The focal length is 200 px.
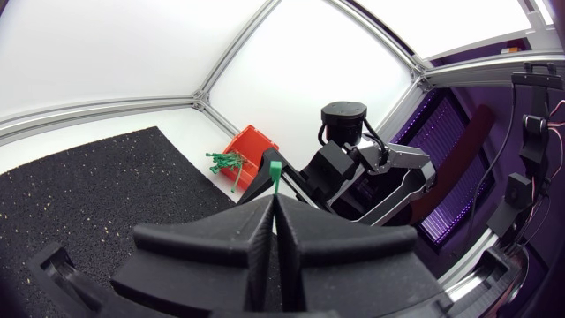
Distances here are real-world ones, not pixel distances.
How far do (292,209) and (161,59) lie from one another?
0.638 meters

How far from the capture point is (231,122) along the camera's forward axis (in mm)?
888

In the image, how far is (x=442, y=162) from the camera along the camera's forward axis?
176.8cm

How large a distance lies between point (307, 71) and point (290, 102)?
0.490 ft

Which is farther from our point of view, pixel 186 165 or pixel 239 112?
pixel 239 112

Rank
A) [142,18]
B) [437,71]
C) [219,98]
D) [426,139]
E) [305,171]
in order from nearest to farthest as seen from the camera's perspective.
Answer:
[305,171] < [142,18] < [437,71] < [219,98] < [426,139]

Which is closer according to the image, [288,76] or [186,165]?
[186,165]

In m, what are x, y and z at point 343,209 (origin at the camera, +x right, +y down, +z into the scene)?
(0.570, 0.538, 1.514)

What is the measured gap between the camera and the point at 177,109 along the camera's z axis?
2.373ft

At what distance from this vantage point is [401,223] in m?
1.255

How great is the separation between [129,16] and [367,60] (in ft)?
2.732

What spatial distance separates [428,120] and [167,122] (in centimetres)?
289.5

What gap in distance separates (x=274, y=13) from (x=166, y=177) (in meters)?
0.766

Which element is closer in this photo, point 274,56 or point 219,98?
point 274,56

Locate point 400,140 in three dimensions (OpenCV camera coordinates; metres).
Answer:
(1.716, -0.057, 2.345)

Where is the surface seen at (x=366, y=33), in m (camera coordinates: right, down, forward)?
(0.389, -0.468, 0.686)

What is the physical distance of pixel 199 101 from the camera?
835 millimetres

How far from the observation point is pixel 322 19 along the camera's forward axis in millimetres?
710

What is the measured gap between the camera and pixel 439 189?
65.81 inches

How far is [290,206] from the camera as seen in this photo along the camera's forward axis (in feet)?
0.267

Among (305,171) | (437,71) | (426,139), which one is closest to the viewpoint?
(305,171)

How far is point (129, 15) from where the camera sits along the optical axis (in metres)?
0.295

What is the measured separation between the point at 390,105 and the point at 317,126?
13.25 inches
